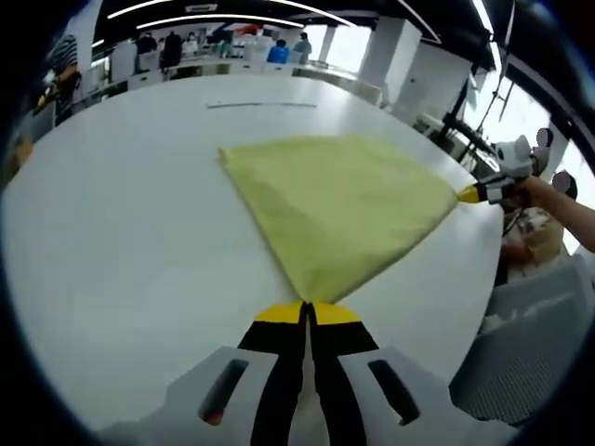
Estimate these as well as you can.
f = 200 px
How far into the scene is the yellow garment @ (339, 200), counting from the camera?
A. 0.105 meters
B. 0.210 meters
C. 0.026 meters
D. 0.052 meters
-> B. 0.210 meters
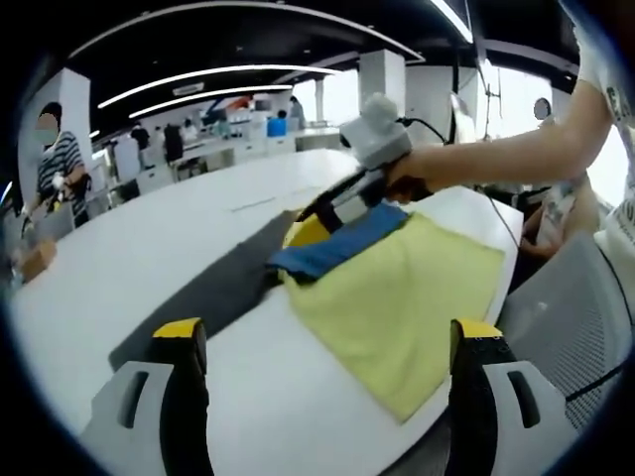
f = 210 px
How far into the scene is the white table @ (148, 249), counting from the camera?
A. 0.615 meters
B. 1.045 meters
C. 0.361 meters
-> C. 0.361 meters
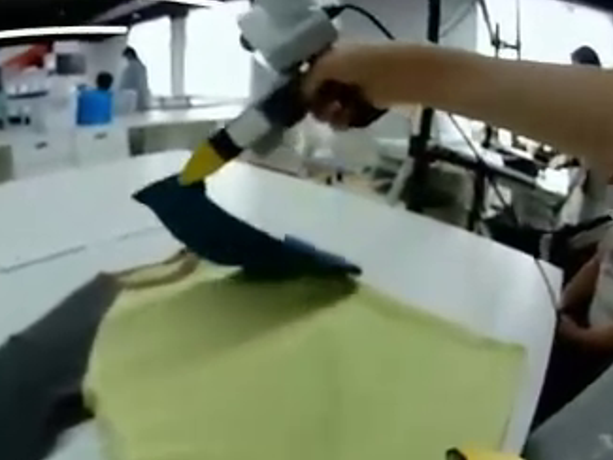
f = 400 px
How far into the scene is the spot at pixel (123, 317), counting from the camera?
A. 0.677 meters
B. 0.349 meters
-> B. 0.349 meters
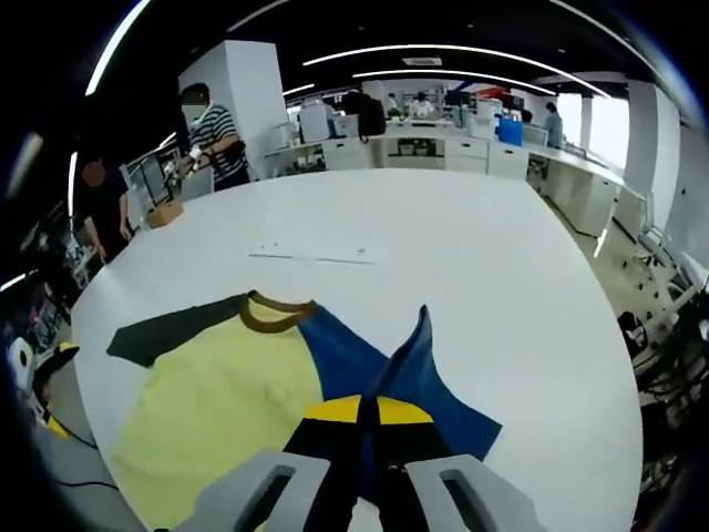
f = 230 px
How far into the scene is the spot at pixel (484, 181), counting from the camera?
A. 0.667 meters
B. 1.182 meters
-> A. 0.667 meters
